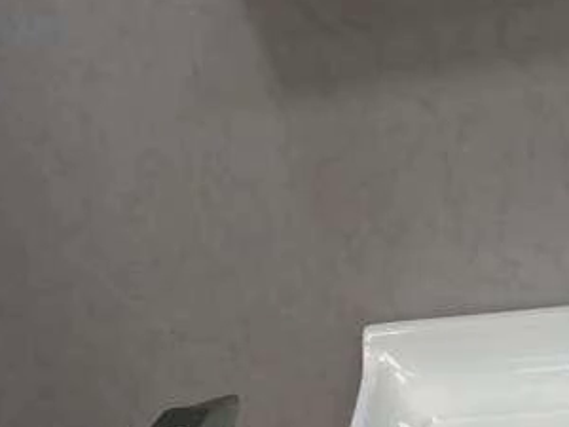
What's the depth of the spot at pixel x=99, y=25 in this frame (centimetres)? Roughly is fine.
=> About 74 cm.
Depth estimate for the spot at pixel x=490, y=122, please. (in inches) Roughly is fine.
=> About 27 in.
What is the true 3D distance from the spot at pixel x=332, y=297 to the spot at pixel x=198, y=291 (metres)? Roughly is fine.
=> About 0.14 m.
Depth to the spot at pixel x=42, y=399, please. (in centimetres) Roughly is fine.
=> About 87 cm.
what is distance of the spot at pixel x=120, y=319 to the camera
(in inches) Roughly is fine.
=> About 32 in.
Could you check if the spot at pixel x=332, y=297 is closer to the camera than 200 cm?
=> Yes.
